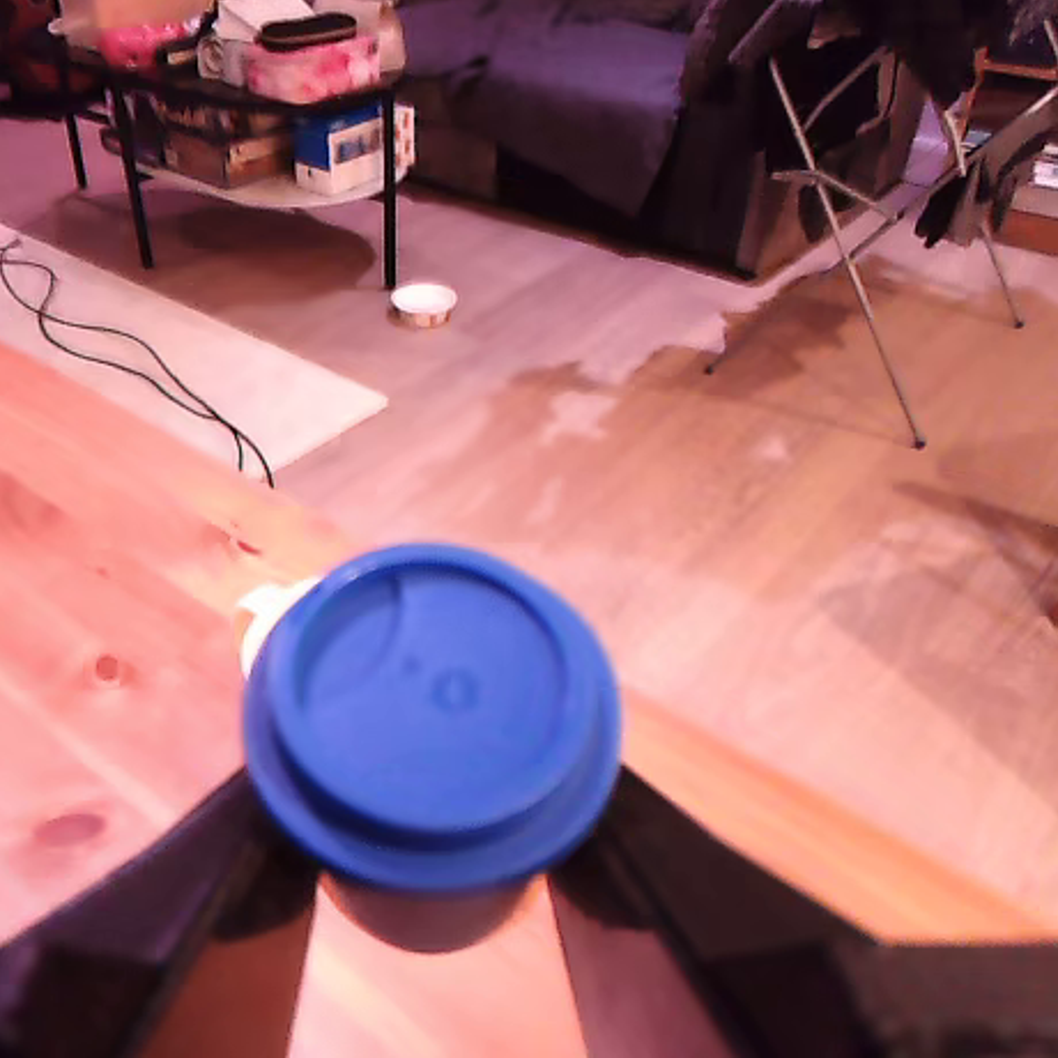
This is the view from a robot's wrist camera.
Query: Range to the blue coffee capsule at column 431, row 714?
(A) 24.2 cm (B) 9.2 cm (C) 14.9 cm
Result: B
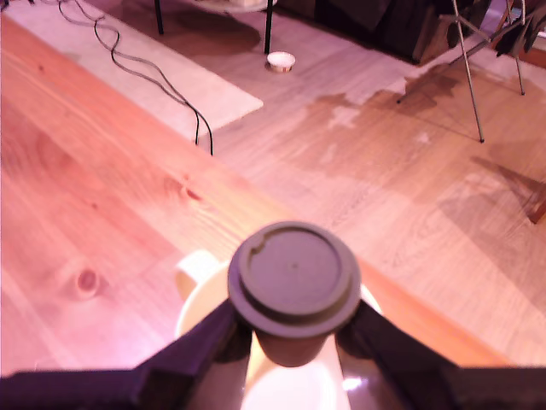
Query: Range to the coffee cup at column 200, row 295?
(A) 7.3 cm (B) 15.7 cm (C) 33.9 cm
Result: B
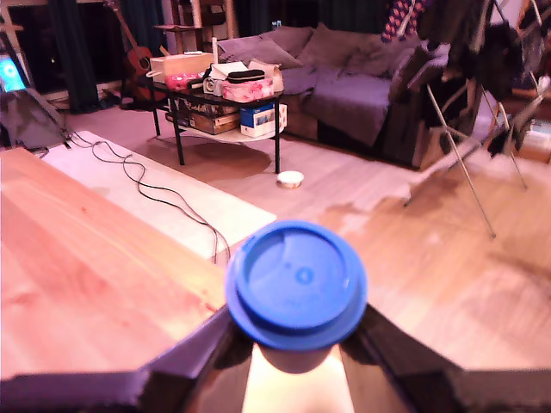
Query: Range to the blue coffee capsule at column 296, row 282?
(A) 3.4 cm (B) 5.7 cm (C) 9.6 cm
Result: C
